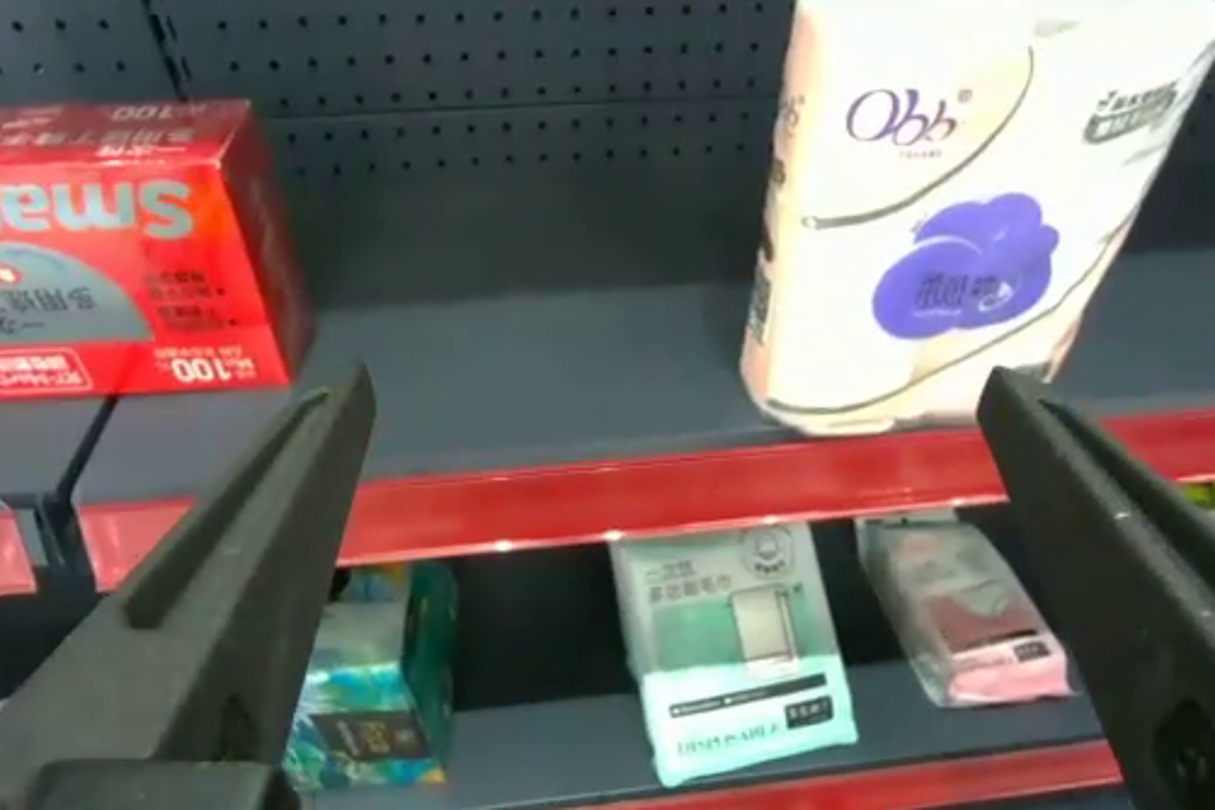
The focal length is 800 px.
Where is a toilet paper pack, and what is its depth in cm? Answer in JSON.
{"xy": [988, 100], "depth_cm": 28.5}
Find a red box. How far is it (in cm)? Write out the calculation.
Pixel: (71, 258)
Edges: (74, 108), (80, 394)
Apparent size = sqrt((80 - 74)^2 + (394 - 108)^2) = 286 px
True size ≈ 13.2 cm
Depth = focal length * true size / apparent size = 800 * 13.2 / 286 = 36.9 cm
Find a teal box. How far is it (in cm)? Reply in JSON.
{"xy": [372, 714], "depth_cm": 55.0}
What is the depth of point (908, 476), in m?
0.393
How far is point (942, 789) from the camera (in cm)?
68.6
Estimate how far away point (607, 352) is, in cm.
42.7
